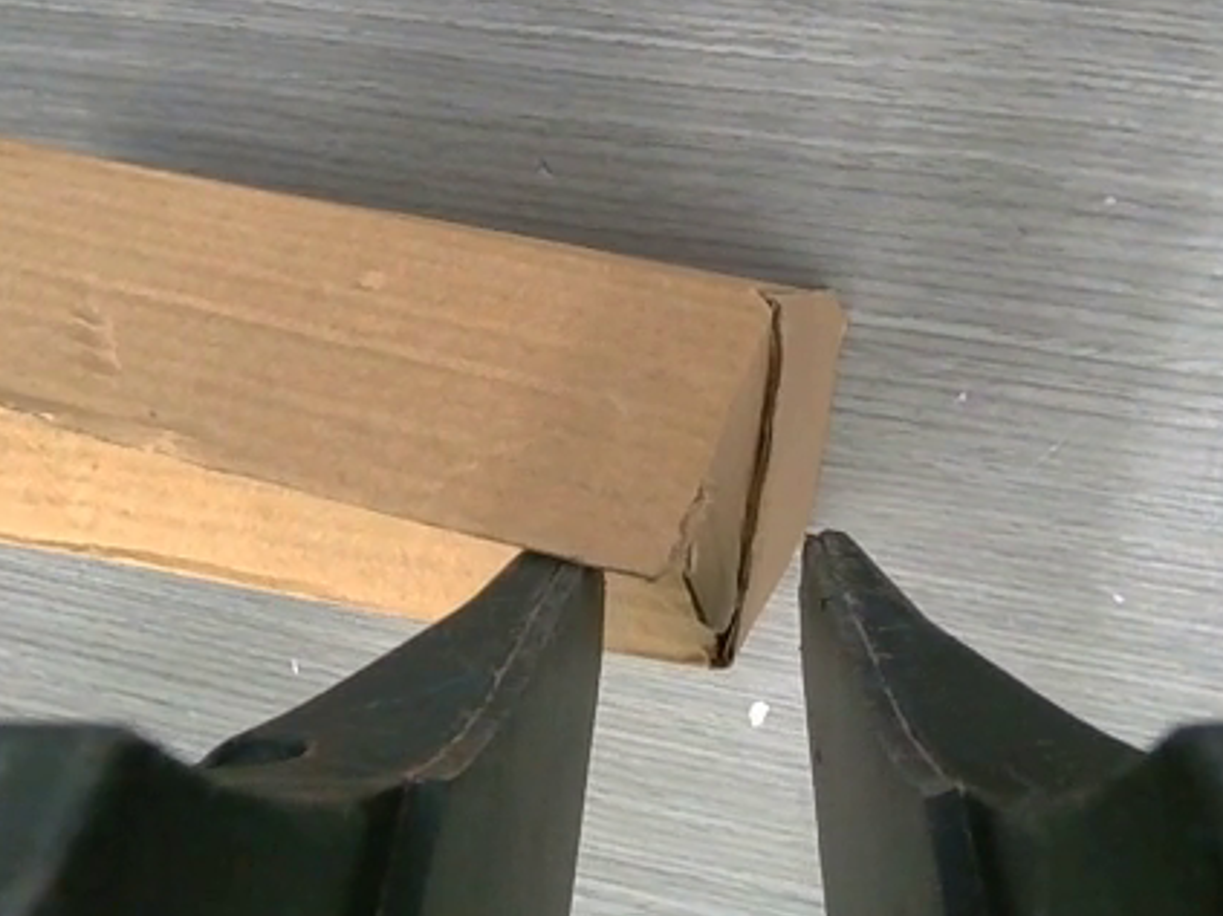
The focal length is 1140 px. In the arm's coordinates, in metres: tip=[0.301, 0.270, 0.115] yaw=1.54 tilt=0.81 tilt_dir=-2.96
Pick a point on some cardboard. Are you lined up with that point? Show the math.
Cardboard: pixel (62, 351)
Spot straight below the gripper: (697, 551)
Gap right in the picture ~ -0.081 m
Gap up in the picture ~ 0.026 m
Picture right, in the arm's axes = (cos(yaw), sin(yaw)) = (cos(1.54), sin(1.54)) = (0.031, 1.000)
Picture up, in the arm's axes = (-sin(yaw), cos(yaw)) = (-1.000, 0.031)
Move = gap right * picture right + gap up * picture up = -0.081 * (0.031, 1.000) + 0.026 * (-1.000, 0.031) = (-0.029, -0.080) m
Goal = tip + move = (0.301, 0.270) + (-0.029, -0.080) = (0.272, 0.190) m
Distance to move = sqrt((-0.029)**2 + (-0.080)**2) = 0.085 m
Lined up (within 0.02 m)? 0.085 >= 0.02, so no
